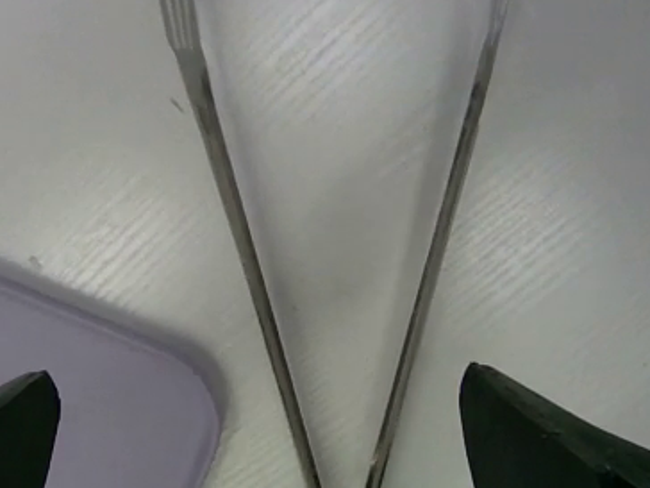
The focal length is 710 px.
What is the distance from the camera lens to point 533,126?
0.289 m

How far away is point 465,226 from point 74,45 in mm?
174

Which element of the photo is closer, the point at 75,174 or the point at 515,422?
the point at 515,422

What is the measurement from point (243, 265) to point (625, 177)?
6.22 inches

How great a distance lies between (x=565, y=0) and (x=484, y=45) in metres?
0.034

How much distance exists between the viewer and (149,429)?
302 millimetres

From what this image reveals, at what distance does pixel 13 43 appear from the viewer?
284 mm

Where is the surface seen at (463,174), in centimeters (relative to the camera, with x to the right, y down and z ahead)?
(5.5, -2.8, 29.1)

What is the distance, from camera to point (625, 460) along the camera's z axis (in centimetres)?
9.4

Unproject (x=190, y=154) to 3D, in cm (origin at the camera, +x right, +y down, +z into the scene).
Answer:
(-5.5, -3.6, 28.9)

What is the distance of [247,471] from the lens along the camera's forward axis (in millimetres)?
305

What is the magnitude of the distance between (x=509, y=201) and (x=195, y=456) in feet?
0.565

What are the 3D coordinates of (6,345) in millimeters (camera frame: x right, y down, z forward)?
(-139, 44, 297)

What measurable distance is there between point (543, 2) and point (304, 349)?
0.546ft

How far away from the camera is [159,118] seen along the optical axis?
288 millimetres

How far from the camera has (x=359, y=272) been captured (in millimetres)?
295

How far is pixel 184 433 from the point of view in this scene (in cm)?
30.2

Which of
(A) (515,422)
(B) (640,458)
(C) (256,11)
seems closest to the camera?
(B) (640,458)

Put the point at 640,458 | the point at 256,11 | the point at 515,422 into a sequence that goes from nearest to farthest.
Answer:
the point at 640,458, the point at 515,422, the point at 256,11

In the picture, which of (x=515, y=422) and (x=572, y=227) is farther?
(x=572, y=227)

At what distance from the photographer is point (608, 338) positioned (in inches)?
11.74

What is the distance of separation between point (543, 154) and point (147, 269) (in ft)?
0.552

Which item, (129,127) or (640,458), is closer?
(640,458)
